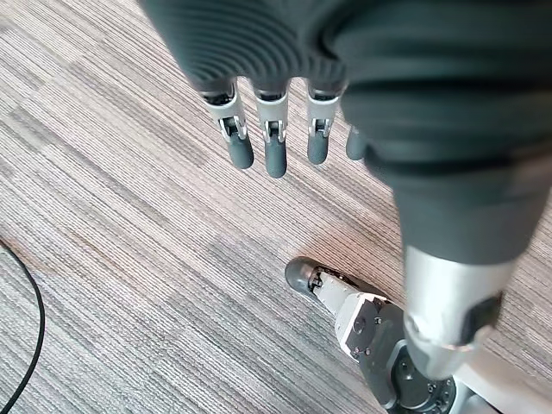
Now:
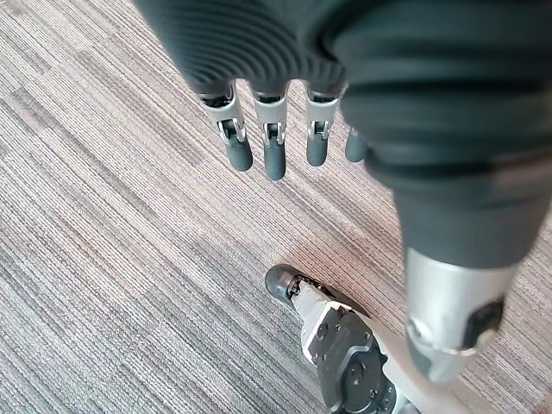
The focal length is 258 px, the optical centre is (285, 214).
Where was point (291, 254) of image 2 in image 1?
[307, 246]
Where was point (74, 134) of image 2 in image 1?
[77, 147]
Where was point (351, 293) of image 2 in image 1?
[372, 280]
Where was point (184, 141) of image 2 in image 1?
[186, 143]
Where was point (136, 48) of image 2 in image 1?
[127, 52]
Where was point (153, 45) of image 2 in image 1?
[144, 47]
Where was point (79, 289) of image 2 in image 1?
[103, 302]
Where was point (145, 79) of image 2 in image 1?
[140, 84]
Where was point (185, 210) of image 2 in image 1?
[197, 212]
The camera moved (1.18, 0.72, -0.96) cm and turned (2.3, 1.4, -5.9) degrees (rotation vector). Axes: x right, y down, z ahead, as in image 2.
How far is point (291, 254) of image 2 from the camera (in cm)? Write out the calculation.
In image 1: (307, 246)
Lens distortion: small
Without the rotation = (307, 246) rotated by (-2.3, -1.4, 5.9) degrees = (297, 258)
Parallax in x = 297 - 291 = 6 px, too small to triangulate
Estimated depth ≈ 47.7 cm
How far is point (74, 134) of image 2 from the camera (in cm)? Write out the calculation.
In image 1: (77, 147)
Lens distortion: small
Without the rotation = (77, 147) rotated by (-2.3, -1.4, 5.9) degrees = (76, 135)
Parallax in x = 76 - 74 = 2 px, too small to triangulate
Estimated depth ≈ 49.8 cm
